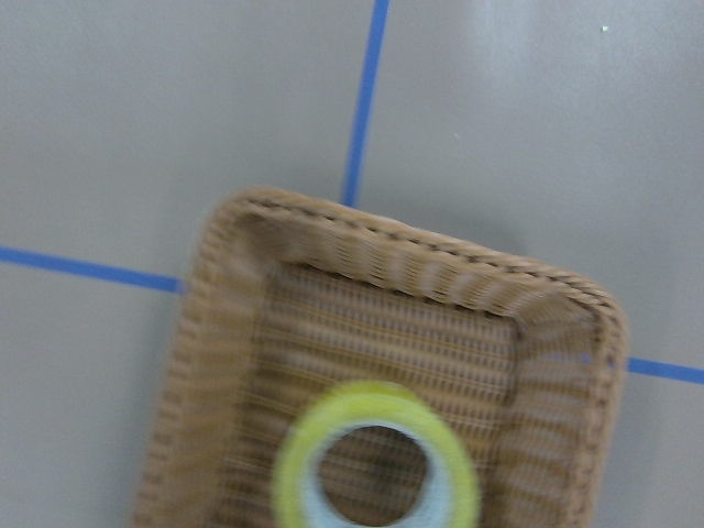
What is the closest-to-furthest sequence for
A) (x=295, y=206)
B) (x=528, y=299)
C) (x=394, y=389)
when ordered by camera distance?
(x=295, y=206) < (x=528, y=299) < (x=394, y=389)

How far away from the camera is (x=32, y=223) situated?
34.3 centimetres

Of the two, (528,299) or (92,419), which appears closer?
(528,299)

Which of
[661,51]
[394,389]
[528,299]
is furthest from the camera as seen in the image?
[661,51]

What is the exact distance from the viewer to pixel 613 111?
351 millimetres

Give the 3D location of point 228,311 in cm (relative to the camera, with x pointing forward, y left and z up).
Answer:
(30.7, 7.4, -2.8)

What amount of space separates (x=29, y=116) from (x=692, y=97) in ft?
1.495

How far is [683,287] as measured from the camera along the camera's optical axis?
1.148ft

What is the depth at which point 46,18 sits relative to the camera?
1.133ft

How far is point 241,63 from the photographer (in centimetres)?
34.6

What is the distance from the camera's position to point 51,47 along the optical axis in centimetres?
34.5

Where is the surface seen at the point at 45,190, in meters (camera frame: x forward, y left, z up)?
(0.344, 0.207, 0.051)

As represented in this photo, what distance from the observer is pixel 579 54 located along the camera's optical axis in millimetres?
352

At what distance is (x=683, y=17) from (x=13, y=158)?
0.472m

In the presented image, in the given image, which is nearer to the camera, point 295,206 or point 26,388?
point 295,206

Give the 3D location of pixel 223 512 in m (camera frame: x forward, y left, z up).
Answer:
(0.335, 0.084, -0.162)

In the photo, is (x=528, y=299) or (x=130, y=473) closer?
(x=528, y=299)

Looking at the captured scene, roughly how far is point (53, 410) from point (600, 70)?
43.7 cm

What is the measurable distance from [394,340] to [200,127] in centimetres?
19.5

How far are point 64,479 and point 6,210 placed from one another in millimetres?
184

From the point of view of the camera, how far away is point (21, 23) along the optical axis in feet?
1.132

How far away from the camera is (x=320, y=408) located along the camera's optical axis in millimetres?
319

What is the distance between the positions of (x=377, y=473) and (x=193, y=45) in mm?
315
